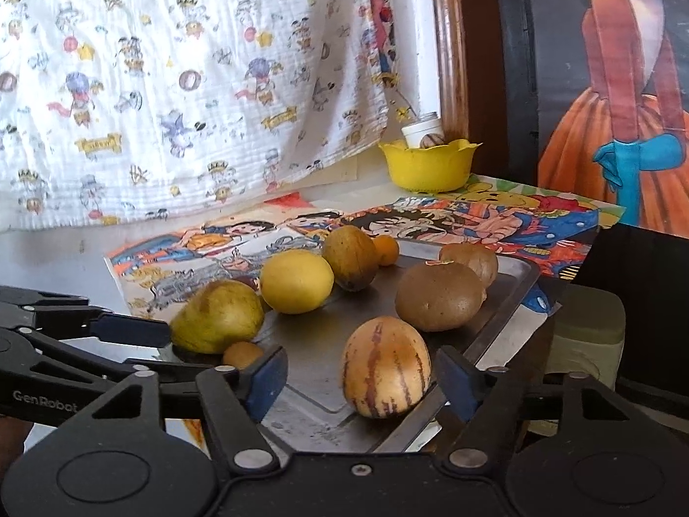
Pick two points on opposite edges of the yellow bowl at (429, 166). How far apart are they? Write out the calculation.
Actual size ≈ 17.0 cm
Edge pixels: (387, 167), (471, 166)
Size in the image = sqrt((471 - 387)^2 + (167 - 166)^2) = 84 px
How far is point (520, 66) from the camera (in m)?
0.83
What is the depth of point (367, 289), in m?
0.34
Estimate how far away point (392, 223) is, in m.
0.54
